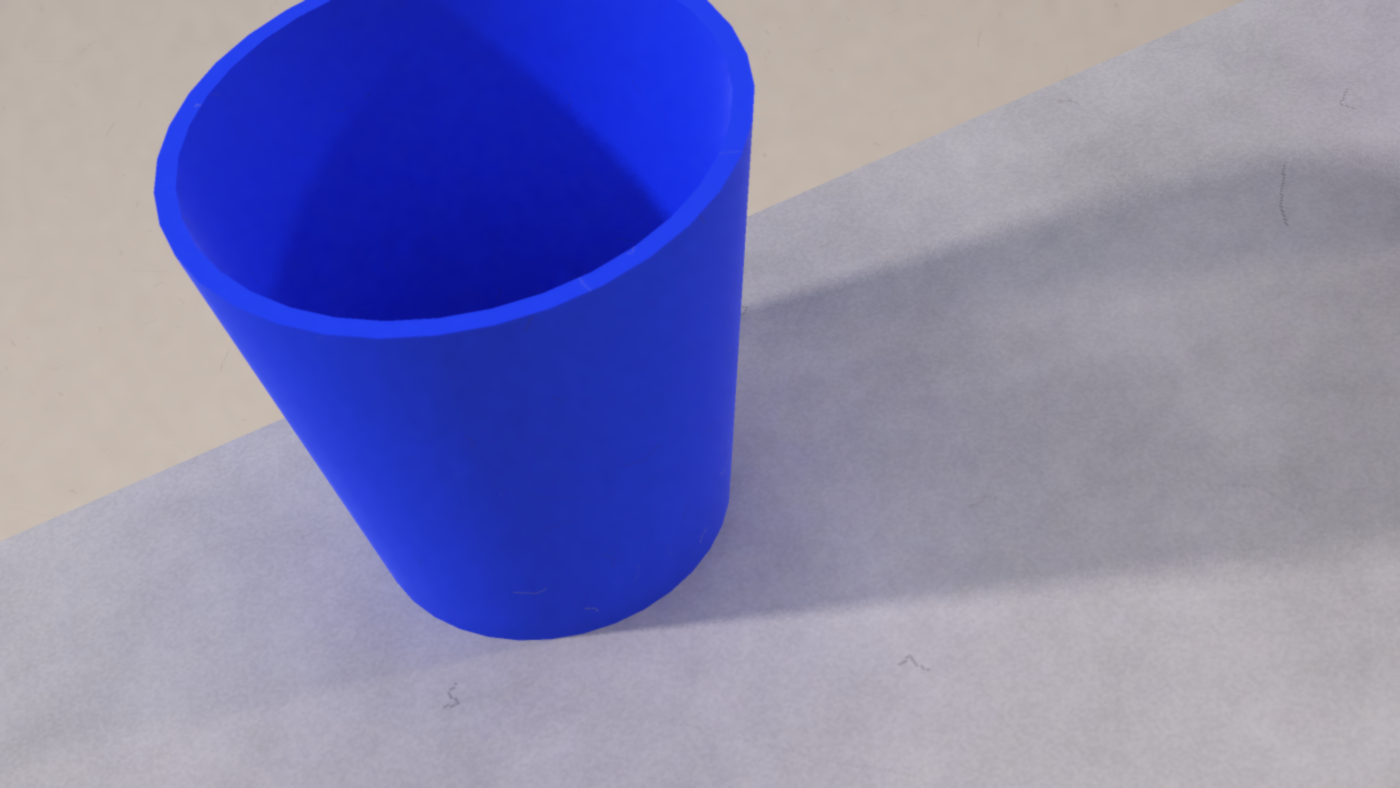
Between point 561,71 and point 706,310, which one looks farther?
point 561,71

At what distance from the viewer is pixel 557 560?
0.30 m

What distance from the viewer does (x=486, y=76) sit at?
31.9 cm

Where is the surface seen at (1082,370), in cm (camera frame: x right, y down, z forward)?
(6.3, -0.4, 34.2)

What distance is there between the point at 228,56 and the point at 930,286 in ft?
0.42

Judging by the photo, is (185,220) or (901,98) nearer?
(185,220)

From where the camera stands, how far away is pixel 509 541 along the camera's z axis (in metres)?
0.29

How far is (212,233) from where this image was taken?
11.35 inches

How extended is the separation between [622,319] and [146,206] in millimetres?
1232

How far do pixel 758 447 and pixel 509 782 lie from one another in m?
0.07

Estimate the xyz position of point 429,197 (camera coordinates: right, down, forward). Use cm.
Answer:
(-4.3, -3.1, 32.9)

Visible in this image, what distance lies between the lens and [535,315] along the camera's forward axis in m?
0.25

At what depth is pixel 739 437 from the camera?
1.119 ft

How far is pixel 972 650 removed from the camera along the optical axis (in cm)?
30.6

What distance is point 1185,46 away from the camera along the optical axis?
15.59 inches

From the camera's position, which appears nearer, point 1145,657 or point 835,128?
point 1145,657

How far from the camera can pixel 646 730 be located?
0.30 meters

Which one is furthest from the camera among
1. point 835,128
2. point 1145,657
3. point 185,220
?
point 835,128

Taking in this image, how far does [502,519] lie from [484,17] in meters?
0.08

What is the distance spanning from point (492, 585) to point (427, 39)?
0.08 m

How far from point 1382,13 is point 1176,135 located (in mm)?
53

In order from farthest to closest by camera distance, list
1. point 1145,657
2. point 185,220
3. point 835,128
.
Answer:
point 835,128 → point 1145,657 → point 185,220

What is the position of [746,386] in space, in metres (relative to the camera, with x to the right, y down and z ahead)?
(0.008, -0.001, 0.349)
